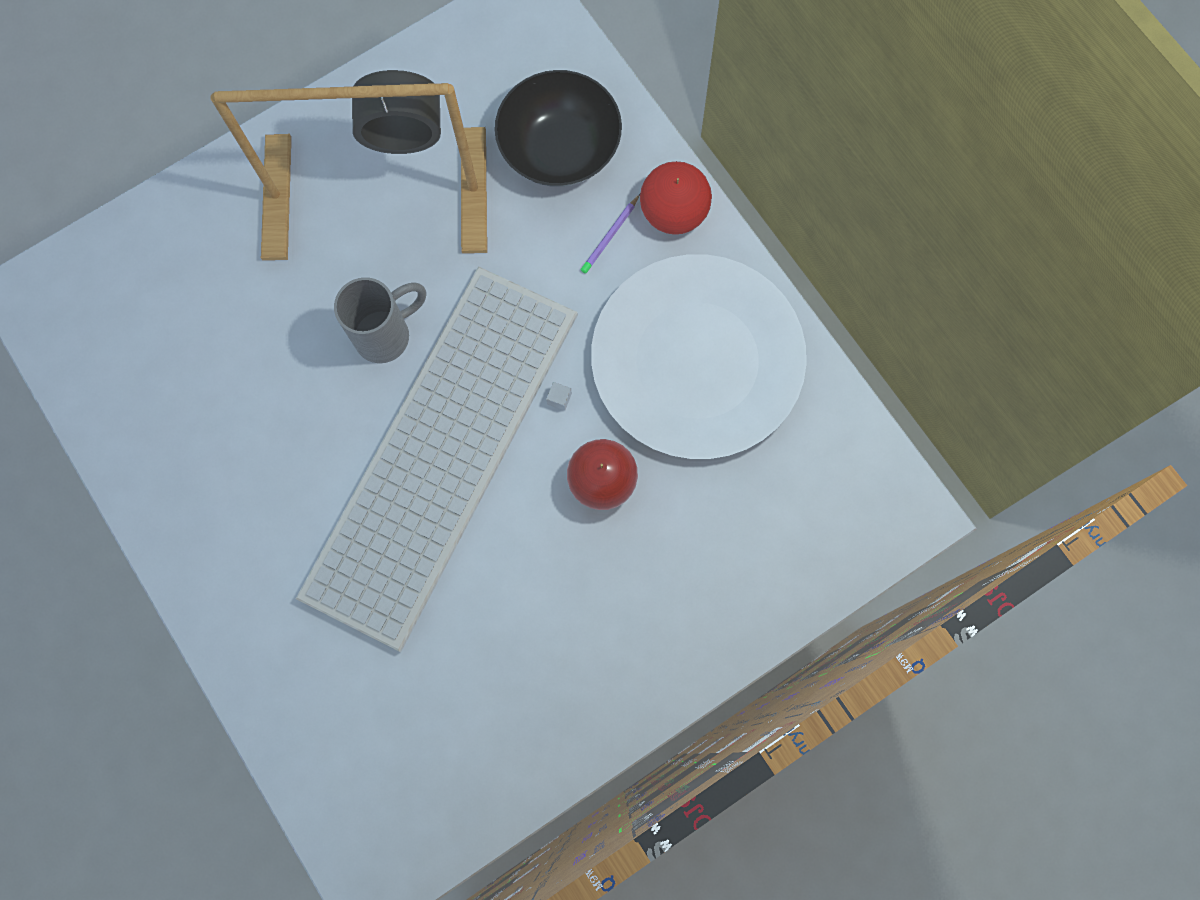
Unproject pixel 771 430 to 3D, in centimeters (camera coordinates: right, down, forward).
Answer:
(19.2, -2.2, 138.3)

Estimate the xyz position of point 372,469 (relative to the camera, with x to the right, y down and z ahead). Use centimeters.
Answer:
(-25.6, 2.2, 138.8)

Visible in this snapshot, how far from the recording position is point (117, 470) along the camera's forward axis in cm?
140.6

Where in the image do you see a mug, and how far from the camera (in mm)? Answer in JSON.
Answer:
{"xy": [370, 311], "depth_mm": 1436}

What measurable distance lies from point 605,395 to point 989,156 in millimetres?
587

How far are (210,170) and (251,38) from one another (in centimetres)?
112.8

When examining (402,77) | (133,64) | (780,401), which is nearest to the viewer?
(402,77)

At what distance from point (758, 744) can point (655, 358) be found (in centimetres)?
55.4

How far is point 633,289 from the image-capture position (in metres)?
1.430

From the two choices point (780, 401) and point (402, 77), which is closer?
point (402, 77)

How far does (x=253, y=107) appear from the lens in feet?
8.030

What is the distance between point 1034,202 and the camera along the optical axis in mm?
1512

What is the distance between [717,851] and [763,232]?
3.732 feet

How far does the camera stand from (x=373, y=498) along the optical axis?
1.377m

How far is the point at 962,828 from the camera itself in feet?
6.901

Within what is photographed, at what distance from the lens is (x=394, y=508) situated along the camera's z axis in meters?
1.374

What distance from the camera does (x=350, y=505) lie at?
54.27 inches

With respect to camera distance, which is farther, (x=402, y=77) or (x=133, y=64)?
(x=133, y=64)

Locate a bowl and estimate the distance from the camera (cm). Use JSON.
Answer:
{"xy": [558, 128], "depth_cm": 149.7}
